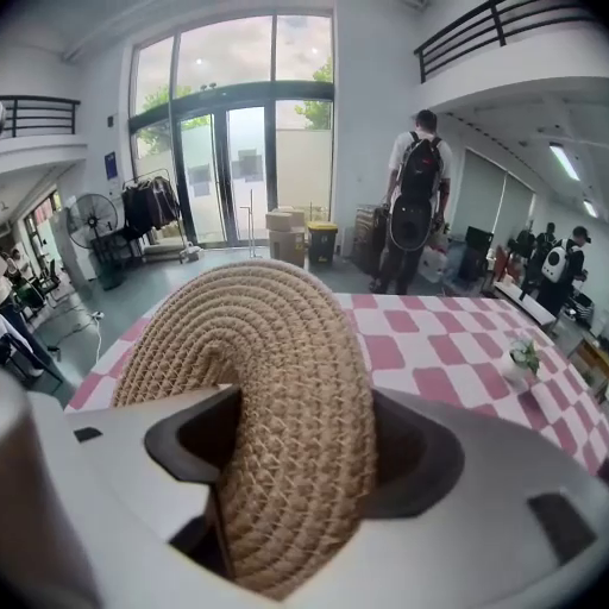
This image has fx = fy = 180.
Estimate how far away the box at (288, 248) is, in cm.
241.2
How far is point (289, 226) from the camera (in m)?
2.30
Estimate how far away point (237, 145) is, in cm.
219.7
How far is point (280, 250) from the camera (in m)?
2.38
